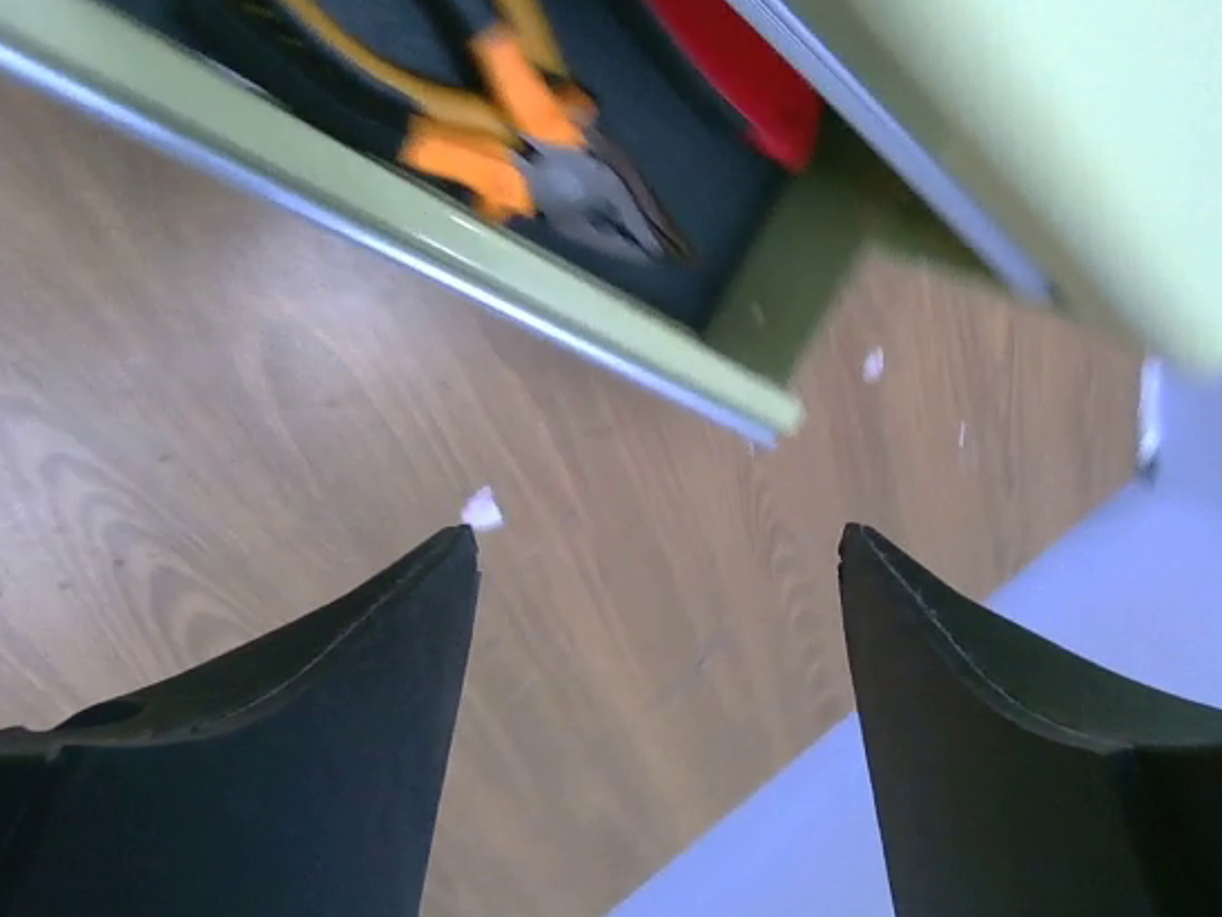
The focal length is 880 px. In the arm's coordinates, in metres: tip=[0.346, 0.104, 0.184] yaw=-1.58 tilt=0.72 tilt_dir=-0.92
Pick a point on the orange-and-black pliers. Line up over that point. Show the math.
Orange-and-black pliers: at (525, 146)
Spot straight below the gripper: (366, 303)
Error right in the image ~ 0.041 m
Error up in the image ~ 0.048 m
Image right, in the arm's axes = (cos(yaw), sin(yaw)) = (cos(-1.58), sin(-1.58)) = (-0.009, -1.000)
Image up, in the arm's axes = (-sin(yaw), cos(yaw)) = (1.000, -0.009)
Move = error right * image right + error up * image up = 0.041 * (-0.009, -1.000) + 0.048 * (1.000, -0.009) = (0.048, -0.041) m
Target = tip + move = (0.346, 0.104) + (0.048, -0.041) = (0.394, 0.063) m
Length of the move = sqrt(0.048**2 + (-0.041)**2) = 0.063 m
Already lined up (within 0.02 m)? 0.063 >= 0.02, so no
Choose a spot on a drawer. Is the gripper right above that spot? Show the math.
Drawer: at (45, 30)
Spot straight below the gripper: (366, 303)
Error right in the image ~ -0.064 m
Error up in the image ~ 0.080 m
Image right, in the arm's axes = (cos(yaw), sin(yaw)) = (cos(-1.58), sin(-1.58)) = (-0.009, -1.000)
Image up, in the arm's axes = (-sin(yaw), cos(yaw)) = (1.000, -0.009)
Move = error right * image right + error up * image up = -0.064 * (-0.009, -1.000) + 0.080 * (1.000, -0.009) = (0.081, 0.063) m
Target = tip + move = (0.346, 0.104) + (0.081, 0.063) = (0.427, 0.167) m
Length of the move = sqrt(0.081**2 + 0.063**2) = 0.103 m
Lined up (within 0.02 m)? 0.103 >= 0.02, so no
